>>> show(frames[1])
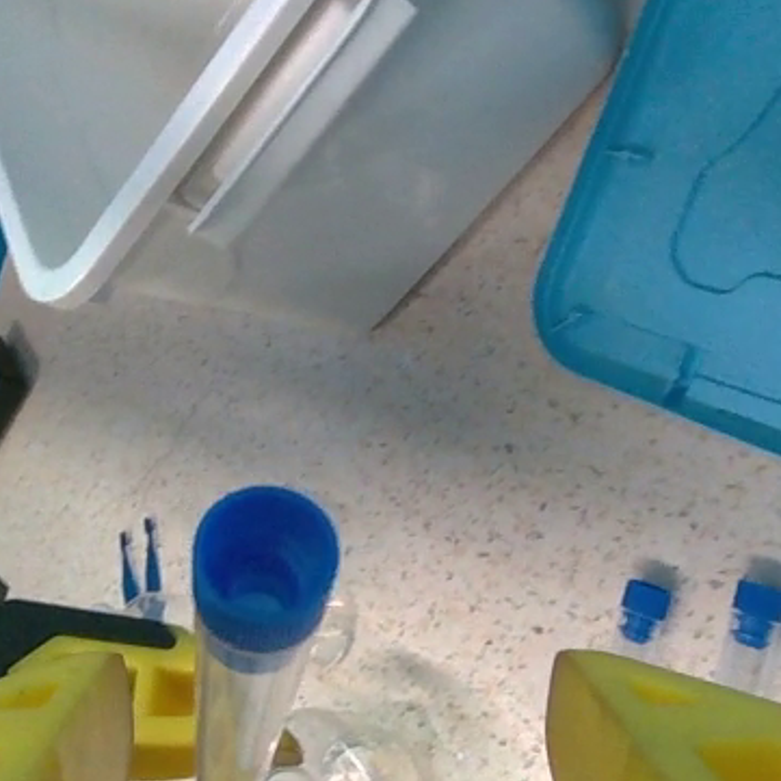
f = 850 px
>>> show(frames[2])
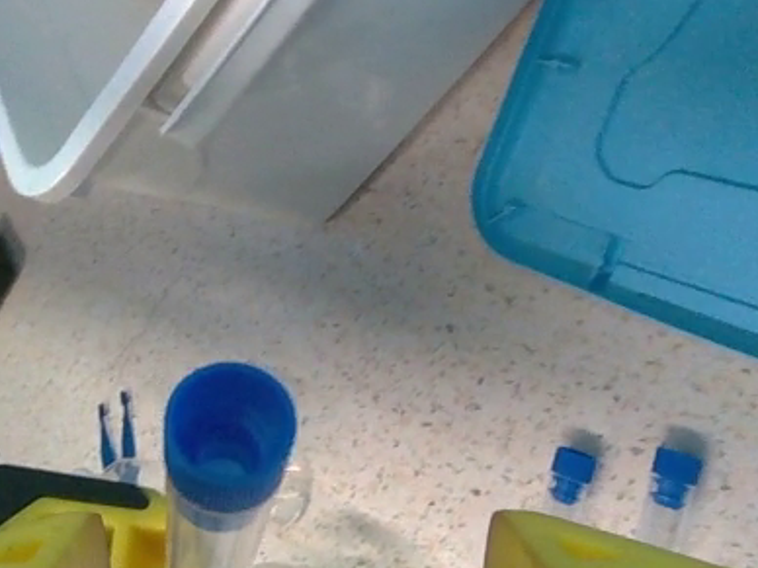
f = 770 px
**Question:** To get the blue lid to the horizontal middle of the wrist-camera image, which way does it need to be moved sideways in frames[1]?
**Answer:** left

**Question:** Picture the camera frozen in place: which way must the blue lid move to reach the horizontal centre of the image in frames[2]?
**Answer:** left

